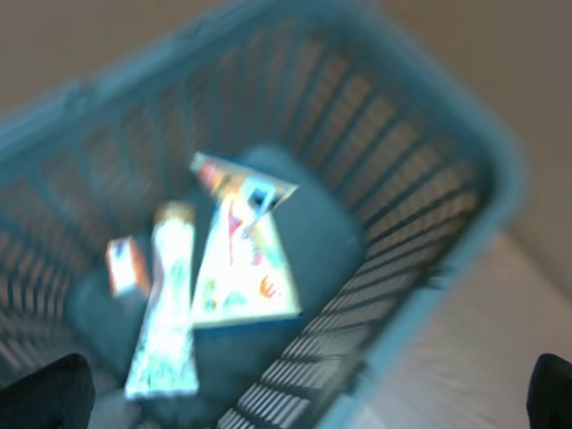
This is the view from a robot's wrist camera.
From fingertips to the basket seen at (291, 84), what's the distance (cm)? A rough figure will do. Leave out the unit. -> 44
